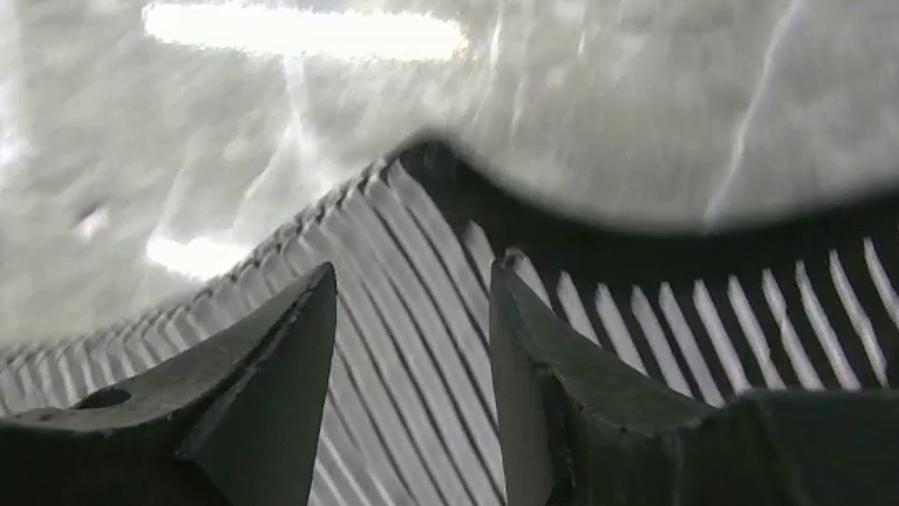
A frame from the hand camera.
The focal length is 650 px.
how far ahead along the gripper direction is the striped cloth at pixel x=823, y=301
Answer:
1.7 cm
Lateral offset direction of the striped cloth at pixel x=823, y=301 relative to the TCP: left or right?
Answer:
right
